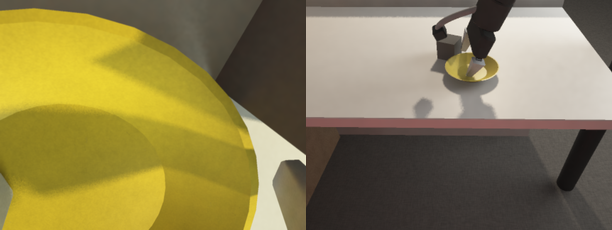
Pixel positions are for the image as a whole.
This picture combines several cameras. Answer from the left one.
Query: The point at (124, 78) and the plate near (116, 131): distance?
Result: 1.0 inches
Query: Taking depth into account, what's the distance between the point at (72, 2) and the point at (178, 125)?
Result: 2.1 inches
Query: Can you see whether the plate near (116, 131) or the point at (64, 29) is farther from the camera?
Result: the plate near (116, 131)
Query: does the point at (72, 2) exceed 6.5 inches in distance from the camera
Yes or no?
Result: no
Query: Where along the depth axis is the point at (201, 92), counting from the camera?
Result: 3.4 inches
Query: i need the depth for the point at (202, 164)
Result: 4.2 inches
